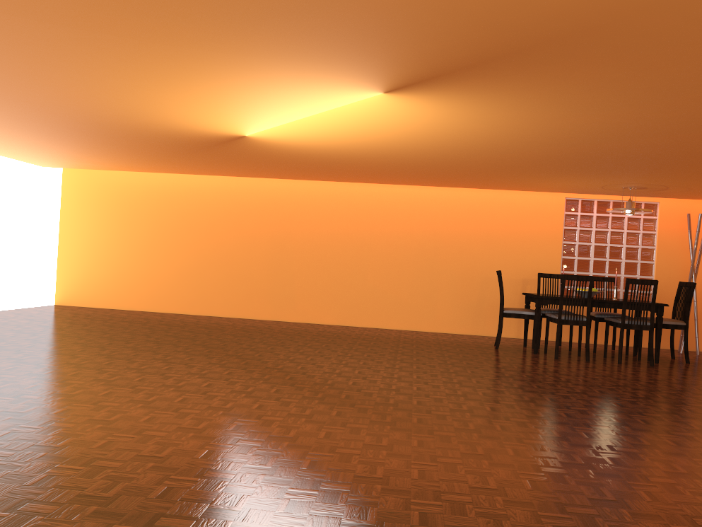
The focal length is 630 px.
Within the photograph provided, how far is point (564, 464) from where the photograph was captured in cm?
262

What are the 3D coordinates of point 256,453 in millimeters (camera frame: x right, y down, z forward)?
(-380, 763, 2511)

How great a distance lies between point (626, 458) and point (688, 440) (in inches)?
24.5

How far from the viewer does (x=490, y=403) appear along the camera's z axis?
12.3 feet

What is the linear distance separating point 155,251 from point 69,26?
5524mm

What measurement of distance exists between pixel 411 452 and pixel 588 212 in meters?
5.62

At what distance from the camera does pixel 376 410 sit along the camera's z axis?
11.1 ft

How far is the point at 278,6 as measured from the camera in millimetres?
2318

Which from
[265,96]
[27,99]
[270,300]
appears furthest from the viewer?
[270,300]

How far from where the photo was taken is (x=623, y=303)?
19.2 feet

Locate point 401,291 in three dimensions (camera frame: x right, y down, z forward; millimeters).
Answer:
(622, 346, 7658)

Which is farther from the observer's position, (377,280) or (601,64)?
(377,280)

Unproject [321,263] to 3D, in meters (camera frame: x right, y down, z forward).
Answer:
(-0.37, 0.00, 7.76)

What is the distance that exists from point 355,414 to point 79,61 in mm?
2278

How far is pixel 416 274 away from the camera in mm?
7641

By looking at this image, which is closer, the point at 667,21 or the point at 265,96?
the point at 667,21

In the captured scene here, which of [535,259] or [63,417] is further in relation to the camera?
[535,259]

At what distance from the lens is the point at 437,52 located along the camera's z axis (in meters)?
2.71

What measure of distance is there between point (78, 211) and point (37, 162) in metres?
0.97

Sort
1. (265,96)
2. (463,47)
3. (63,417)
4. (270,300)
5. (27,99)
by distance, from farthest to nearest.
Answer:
(270,300) > (27,99) > (265,96) > (63,417) > (463,47)

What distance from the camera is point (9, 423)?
8.93 feet

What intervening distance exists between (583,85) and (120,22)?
6.99 ft

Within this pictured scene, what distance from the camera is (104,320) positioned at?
671 cm
